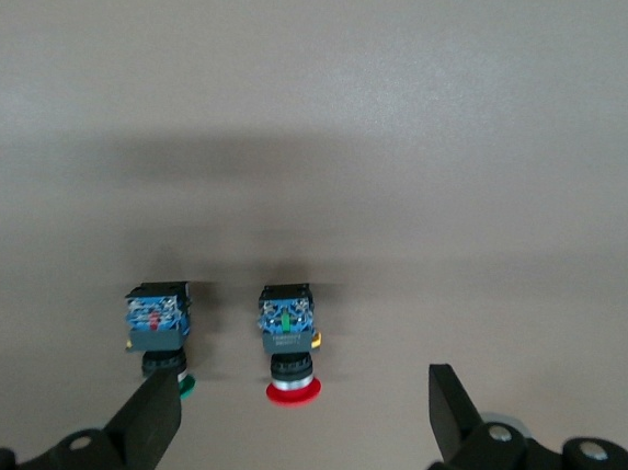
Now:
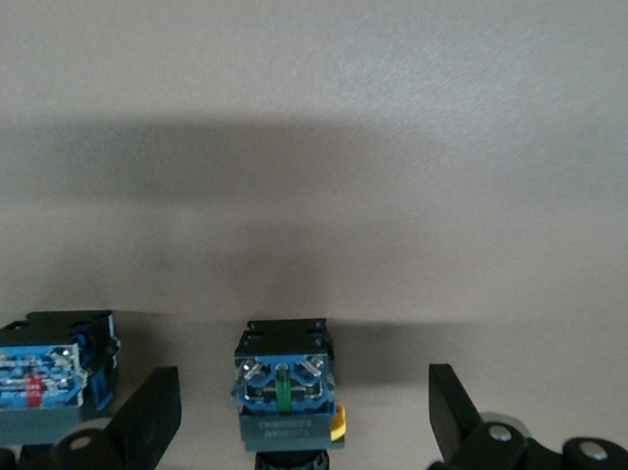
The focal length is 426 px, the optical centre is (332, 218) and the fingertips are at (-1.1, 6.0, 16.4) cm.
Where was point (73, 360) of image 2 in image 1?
[174, 305]
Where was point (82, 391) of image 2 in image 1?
[178, 322]
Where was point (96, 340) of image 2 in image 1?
[182, 296]
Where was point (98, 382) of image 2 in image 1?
[183, 320]
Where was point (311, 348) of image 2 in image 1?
[300, 296]
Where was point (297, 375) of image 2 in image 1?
[292, 310]
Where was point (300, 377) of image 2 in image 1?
[294, 312]
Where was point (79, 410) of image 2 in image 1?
[177, 331]
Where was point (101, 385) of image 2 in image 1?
[184, 322]
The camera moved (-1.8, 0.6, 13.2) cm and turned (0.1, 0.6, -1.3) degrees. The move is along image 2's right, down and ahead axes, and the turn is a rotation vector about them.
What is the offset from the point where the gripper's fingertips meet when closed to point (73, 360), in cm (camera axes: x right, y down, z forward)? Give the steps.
Match in image 1: (174, 305)
Lens distortion: small
Corrected for the turn = (174, 305) rotated by (-0.1, -0.6, 1.3) degrees = (167, 302)
Parallax in x = 167 - 73 = 94 px
Pixels from centre = 167 - 332 = -165 px
Depth = (focal length * move right - pixels from centre * move ahead) / parallax = (426 * (-1.8) - (-165) * 13.2) / 94 = (-766.8 - (-2178)) / 94 = 1411.2 / 94 = 15.0 cm
Right of the camera = (x - centre x) * depth / focal length = (73 - 332) * 15.0 / 426 = -9.1 cm
Down from the camera = (y - centre y) * depth / focal length = (360 - 218) * 15.0 / 426 = 5.0 cm
From the fingertips = (right, down, depth) - fingertips = (-9.1, 5.0, 15.0) - (-1.1, 6.0, 16.4) = (-8.0, -1.0, -1.4) cm
Would the fingertips close on that exact spot? no
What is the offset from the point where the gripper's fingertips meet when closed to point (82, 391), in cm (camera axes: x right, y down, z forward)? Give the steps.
Match in image 1: (178, 322)
Lens distortion: small
Corrected for the turn = (178, 322) rotated by (-0.1, -0.6, 1.3) degrees = (171, 320)
Parallax in x = 171 - 82 = 89 px
Pixels from centre = 171 - 332 = -161 px
Depth = (focal length * move right - pixels from centre * move ahead) / parallax = (426 * (-1.8) - (-161) * 13.2) / 89 = (-766.8 - (-2125.2)) / 89 = 1358.4 / 89 = 15.3 cm
Right of the camera = (x - centre x) * depth / focal length = (82 - 332) * 15.3 / 426 = -9.0 cm
Down from the camera = (y - centre y) * depth / focal length = (391 - 218) * 15.3 / 426 = 6.2 cm
From the fingertips = (right, down, depth) - fingertips = (-9.0, 6.2, 15.3) - (-1.1, 6.0, 16.4) = (-7.9, 0.2, -1.1) cm
Would the fingertips close on that exact spot? no
